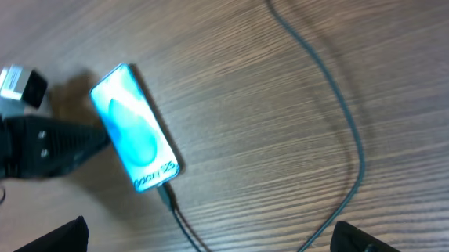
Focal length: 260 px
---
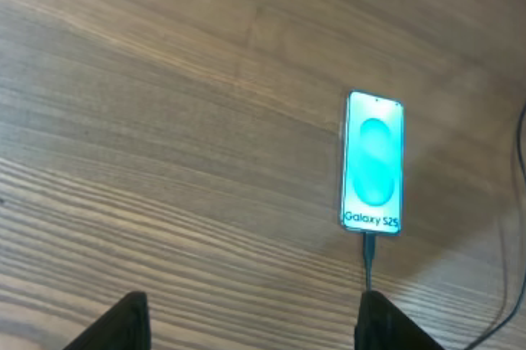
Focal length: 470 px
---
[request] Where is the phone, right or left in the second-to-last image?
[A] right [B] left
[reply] [B] left
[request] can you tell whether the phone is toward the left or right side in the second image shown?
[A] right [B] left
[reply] [A] right
